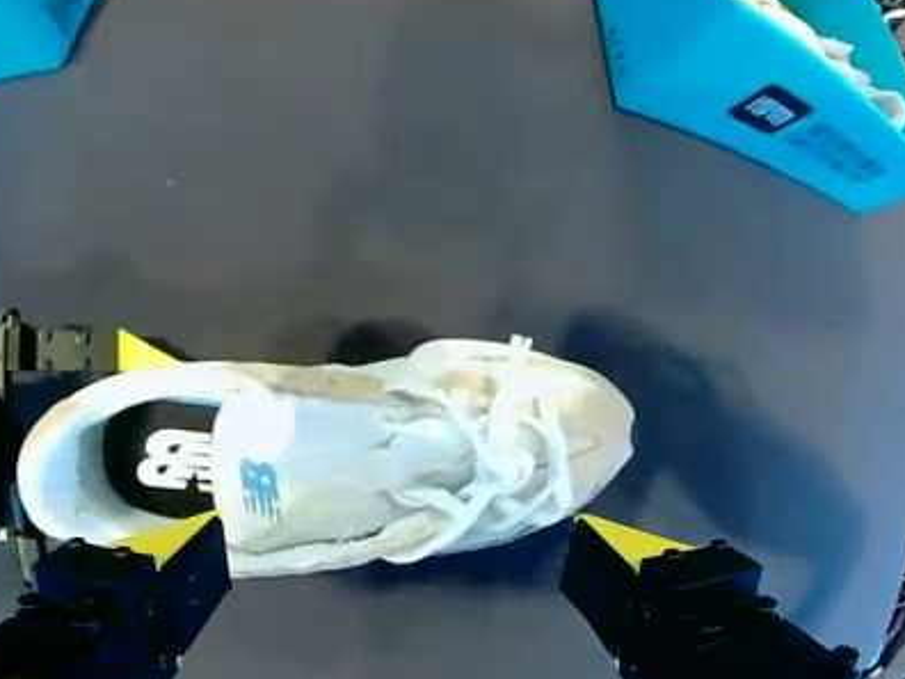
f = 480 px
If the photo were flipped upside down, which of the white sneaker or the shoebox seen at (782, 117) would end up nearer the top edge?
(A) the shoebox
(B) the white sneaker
(B)

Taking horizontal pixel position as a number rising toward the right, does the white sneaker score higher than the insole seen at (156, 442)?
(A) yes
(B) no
(A)

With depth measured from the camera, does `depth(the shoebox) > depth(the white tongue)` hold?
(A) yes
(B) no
(A)

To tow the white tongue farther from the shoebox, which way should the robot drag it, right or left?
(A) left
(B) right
(A)

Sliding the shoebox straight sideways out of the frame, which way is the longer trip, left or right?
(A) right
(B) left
(B)

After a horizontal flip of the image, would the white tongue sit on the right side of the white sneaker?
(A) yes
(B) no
(A)

